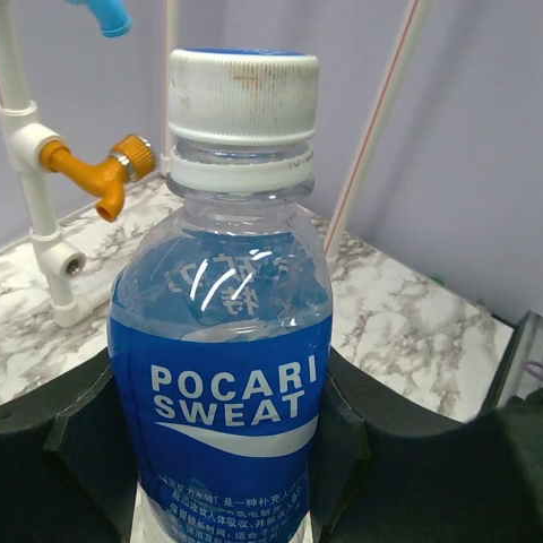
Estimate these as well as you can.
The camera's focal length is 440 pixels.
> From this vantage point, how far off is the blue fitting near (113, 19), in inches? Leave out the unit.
10.8
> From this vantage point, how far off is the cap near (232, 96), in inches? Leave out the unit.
3.1
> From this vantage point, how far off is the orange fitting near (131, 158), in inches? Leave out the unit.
15.4
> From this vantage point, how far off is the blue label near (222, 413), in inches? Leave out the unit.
3.6
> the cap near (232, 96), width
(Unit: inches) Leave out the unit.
0.6
